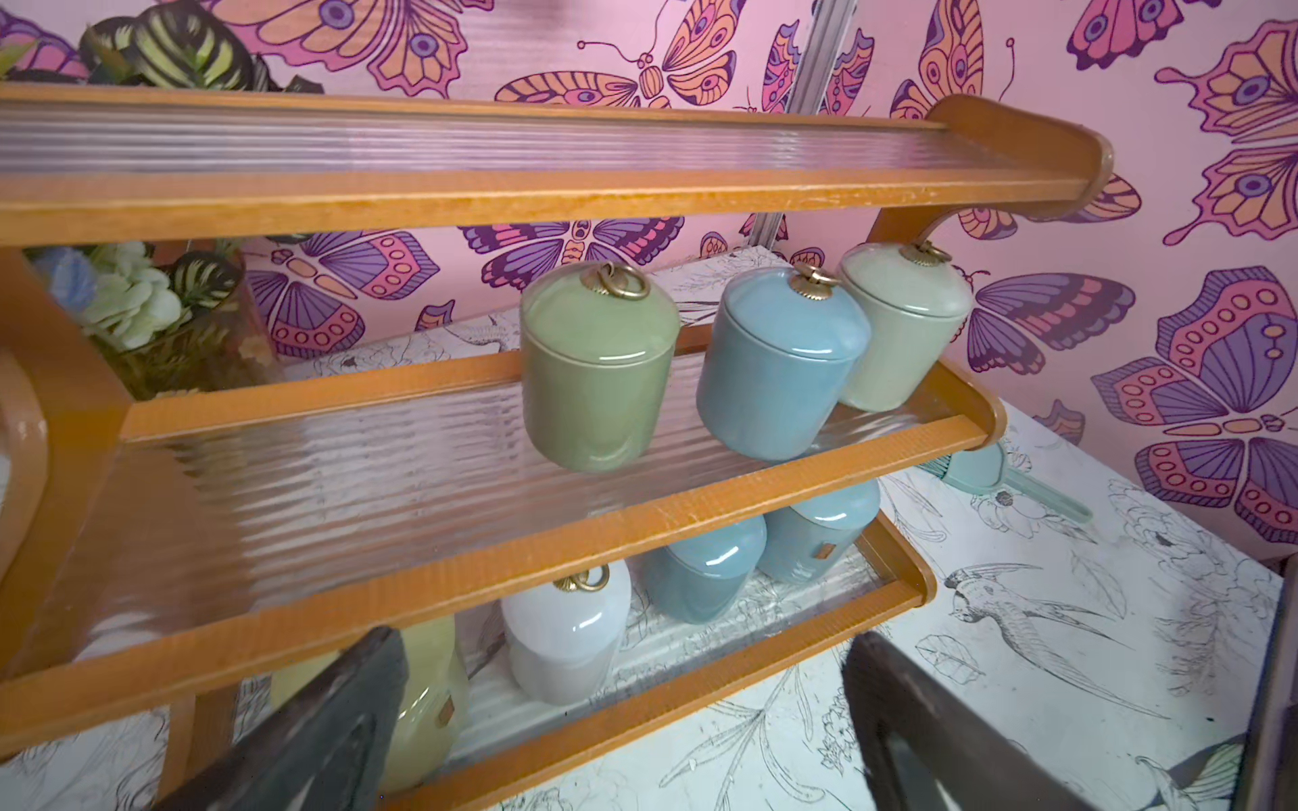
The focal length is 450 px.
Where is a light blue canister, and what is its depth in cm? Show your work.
Pixel: (781, 366)
Endpoints: (740, 453), (804, 297)
Apparent size = sqrt((804 - 740)^2 + (453 - 297)^2) = 169 px
Physical size ≈ 8.6 cm
Distance from the camera = focal length * physical size / apparent size = 450 * 8.6 / 169 = 22.9 cm
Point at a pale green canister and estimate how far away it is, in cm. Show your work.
Pixel: (906, 330)
Endpoints: (905, 245), (907, 399)
Apparent size = sqrt((907 - 905)^2 + (399 - 245)^2) = 154 px
Physical size ≈ 9.0 cm
Distance from the camera = focal length * physical size / apparent size = 450 * 9.0 / 154 = 26.3 cm
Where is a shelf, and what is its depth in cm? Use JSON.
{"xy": [491, 199], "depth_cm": 12.9}
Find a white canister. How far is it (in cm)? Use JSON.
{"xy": [566, 639], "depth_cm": 24.2}
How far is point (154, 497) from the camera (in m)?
0.20
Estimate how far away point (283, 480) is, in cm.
22.1
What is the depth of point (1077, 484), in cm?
49.7
